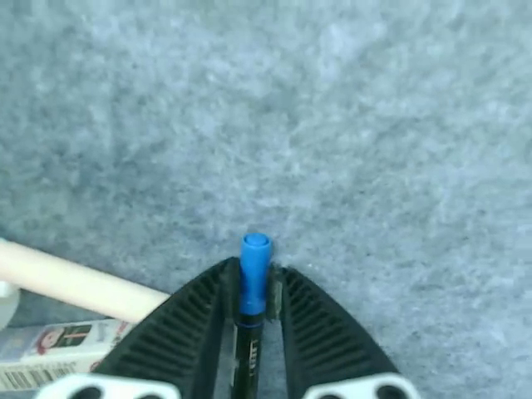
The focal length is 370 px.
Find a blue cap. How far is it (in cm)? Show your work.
Position in the image: (255, 266)
Endpoints: (249, 315), (257, 233)
Size in pixels = √((257 − 249)² + (315 − 233)²) = 82 px
True size ≈ 2.6 cm
Distance from the camera = focal length × true size / size in pixels = 370 × 2.6 / 82 = 11.7 cm
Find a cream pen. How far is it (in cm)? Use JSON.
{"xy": [75, 283], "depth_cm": 11.6}
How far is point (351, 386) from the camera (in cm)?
7.5
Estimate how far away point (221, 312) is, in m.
0.109
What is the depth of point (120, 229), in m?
0.118
